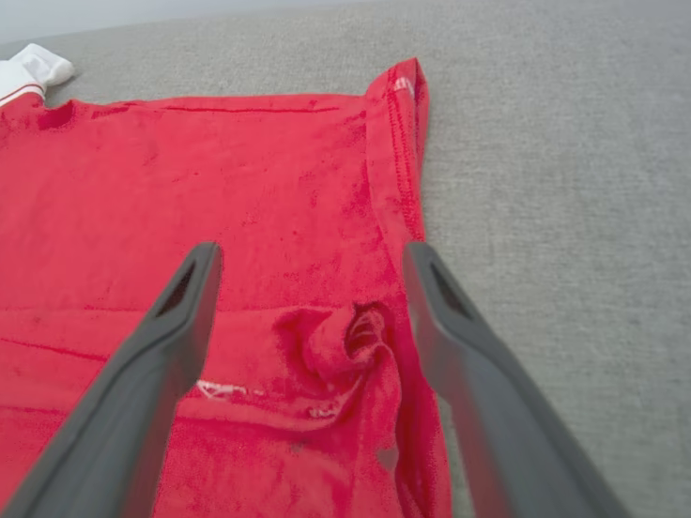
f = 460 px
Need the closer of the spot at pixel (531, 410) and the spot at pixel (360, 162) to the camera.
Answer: the spot at pixel (531, 410)
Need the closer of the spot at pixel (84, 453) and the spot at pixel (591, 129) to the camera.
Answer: the spot at pixel (84, 453)
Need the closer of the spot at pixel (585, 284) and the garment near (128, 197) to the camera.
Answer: the spot at pixel (585, 284)
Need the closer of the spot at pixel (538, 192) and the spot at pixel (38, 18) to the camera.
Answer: the spot at pixel (538, 192)
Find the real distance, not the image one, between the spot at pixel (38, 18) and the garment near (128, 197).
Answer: ~54.5 centimetres
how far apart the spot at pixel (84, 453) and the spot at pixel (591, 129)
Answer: ~23.6 centimetres
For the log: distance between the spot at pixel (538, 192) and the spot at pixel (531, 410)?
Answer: ~15.0 centimetres
